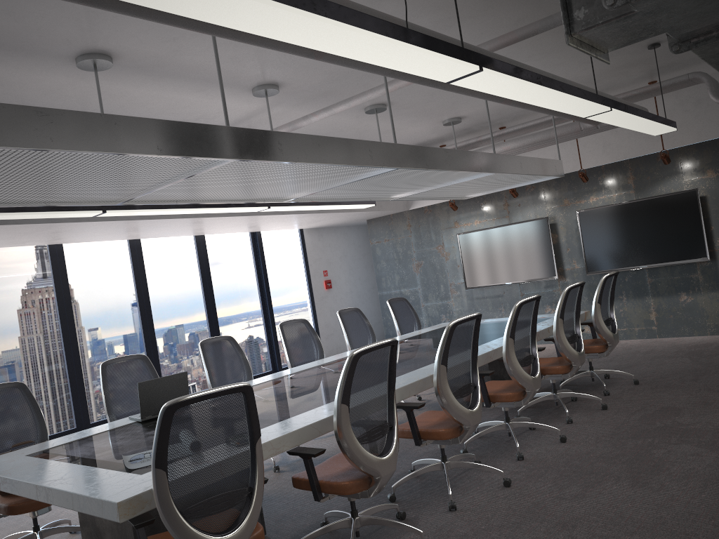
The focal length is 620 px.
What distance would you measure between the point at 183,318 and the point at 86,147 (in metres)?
7.00

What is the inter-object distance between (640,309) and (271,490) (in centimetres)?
624

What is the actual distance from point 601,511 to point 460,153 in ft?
10.5

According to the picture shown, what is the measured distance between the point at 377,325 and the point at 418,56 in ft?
34.3

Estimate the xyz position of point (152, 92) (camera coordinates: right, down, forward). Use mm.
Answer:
(-1775, -1517, 5327)

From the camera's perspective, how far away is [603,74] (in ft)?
23.3

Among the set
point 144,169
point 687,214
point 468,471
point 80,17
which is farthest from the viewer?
point 687,214

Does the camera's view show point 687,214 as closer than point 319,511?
No

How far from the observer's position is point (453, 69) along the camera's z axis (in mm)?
3057

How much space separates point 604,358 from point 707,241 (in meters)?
2.12

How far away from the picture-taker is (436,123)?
27.0ft

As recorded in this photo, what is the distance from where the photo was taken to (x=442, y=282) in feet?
35.6

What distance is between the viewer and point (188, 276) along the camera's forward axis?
32.1 feet

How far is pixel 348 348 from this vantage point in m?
6.99

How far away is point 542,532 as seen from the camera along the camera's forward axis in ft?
11.0

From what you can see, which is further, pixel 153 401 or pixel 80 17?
pixel 153 401

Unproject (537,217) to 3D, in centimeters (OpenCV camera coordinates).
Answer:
(275, -81, 964)

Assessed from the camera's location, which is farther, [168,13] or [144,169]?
[144,169]

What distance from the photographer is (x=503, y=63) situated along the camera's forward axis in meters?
3.35

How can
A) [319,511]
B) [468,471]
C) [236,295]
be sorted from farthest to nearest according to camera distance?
[236,295], [468,471], [319,511]

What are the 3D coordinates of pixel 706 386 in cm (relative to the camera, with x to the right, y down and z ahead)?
(322, 108, 577)

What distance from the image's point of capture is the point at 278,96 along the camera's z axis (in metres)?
6.00

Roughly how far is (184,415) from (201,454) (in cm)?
22
